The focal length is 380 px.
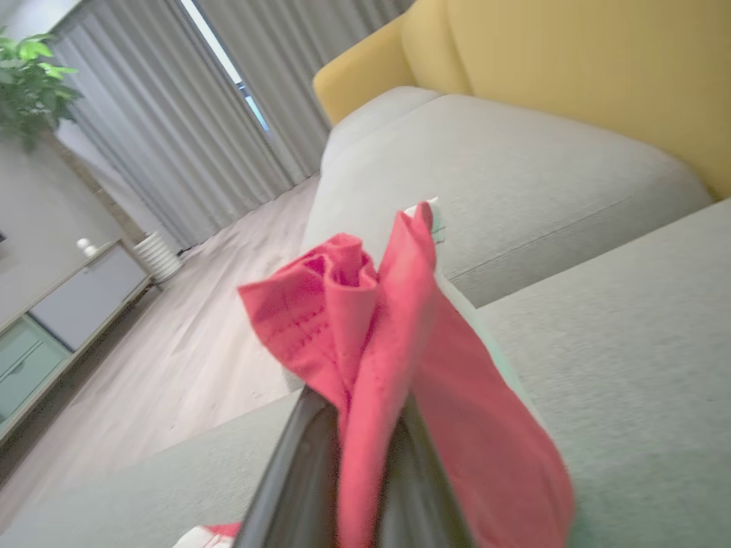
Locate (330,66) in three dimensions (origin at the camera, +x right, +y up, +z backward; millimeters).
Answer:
(-220, 1303, -2457)

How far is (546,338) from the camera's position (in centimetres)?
24.6

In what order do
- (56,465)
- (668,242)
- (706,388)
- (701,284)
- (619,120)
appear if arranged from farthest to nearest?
(56,465) > (619,120) > (668,242) > (701,284) > (706,388)

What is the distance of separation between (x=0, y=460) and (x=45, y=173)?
2041 mm

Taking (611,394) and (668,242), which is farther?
(668,242)

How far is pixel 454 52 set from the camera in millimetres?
1324

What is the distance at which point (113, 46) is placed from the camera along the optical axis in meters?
3.013

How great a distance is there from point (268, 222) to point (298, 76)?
4.147 ft

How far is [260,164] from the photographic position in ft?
11.231

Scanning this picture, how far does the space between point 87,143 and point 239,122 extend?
1.364 metres

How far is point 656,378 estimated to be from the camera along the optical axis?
0.609 feet

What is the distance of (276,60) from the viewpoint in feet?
10.164

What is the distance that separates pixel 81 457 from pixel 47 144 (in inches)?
98.87

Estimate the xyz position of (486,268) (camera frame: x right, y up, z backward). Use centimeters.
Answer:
(13.7, 0.6, -43.3)

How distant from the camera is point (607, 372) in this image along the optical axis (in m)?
0.202

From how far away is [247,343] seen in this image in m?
1.353

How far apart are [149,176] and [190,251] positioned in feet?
2.482

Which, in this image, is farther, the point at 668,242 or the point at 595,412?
the point at 668,242

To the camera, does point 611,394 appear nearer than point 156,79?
Yes

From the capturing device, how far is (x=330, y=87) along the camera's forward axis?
2440 millimetres

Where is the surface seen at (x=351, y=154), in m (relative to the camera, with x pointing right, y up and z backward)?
(-0.044, 0.364, -1.186)

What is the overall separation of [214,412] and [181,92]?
9.940 ft

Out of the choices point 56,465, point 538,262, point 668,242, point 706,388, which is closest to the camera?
point 706,388
